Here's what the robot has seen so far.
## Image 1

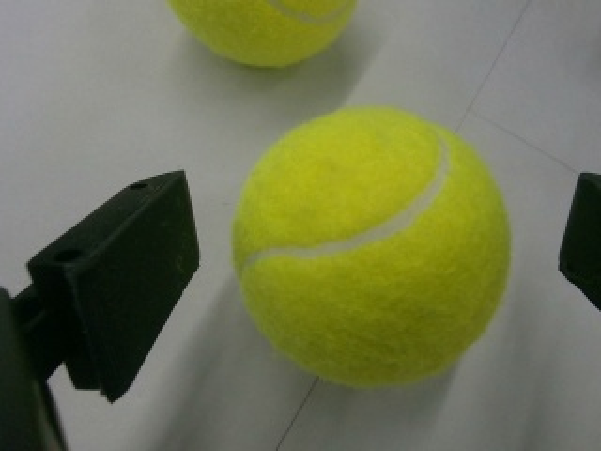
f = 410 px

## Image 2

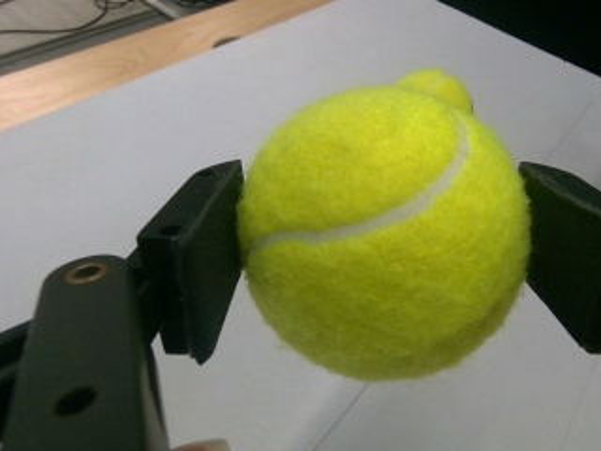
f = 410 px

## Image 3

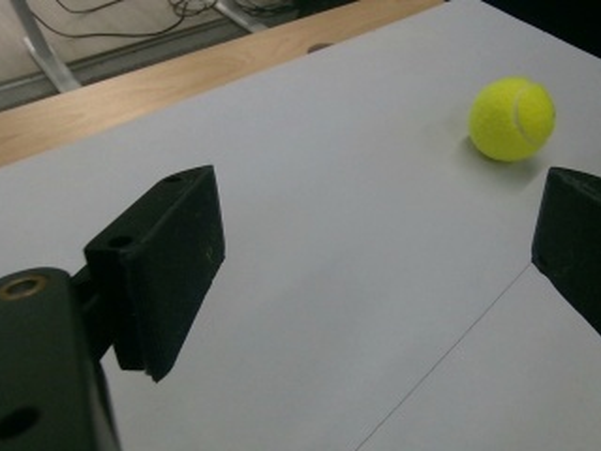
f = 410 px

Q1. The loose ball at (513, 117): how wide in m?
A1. Close to 0.064m.

